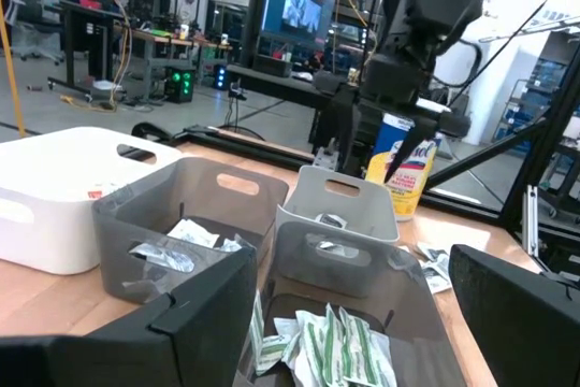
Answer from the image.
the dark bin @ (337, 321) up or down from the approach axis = down
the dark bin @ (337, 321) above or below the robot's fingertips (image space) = below
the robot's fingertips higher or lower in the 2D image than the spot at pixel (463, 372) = higher
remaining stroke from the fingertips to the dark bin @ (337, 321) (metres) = 0.180
